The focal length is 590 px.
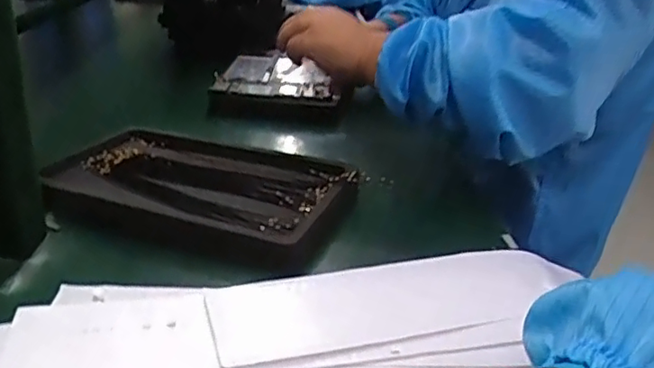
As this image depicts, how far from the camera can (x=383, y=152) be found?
0.639 meters

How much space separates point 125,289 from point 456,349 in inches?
8.12

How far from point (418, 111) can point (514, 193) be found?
0.572 ft

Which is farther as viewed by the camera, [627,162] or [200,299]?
[627,162]

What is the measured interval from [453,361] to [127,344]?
184 millimetres

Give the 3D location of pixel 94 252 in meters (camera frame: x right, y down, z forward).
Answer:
(-0.170, 0.050, 0.430)

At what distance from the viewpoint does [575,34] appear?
1.559 feet

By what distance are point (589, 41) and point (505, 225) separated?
241 millimetres

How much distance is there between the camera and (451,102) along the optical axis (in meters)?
0.494

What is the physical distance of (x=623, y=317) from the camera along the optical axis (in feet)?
0.826

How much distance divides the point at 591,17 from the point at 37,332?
0.465m

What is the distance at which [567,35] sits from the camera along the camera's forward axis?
0.473m

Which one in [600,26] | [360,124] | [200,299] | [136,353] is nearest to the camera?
[136,353]

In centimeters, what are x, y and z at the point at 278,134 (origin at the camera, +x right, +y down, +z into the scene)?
(-5.6, -5.8, 69.1)

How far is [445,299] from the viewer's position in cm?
41.0

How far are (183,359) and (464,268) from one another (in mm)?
208

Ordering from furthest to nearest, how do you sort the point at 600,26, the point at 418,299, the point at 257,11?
the point at 257,11
the point at 600,26
the point at 418,299

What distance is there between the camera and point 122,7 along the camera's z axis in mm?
1670

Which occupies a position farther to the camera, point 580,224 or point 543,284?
point 580,224

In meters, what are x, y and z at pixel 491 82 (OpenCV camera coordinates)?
(0.134, -0.082, 0.479)

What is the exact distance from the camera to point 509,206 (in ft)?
2.119

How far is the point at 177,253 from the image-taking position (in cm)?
42.3

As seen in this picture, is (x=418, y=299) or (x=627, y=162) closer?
(x=418, y=299)
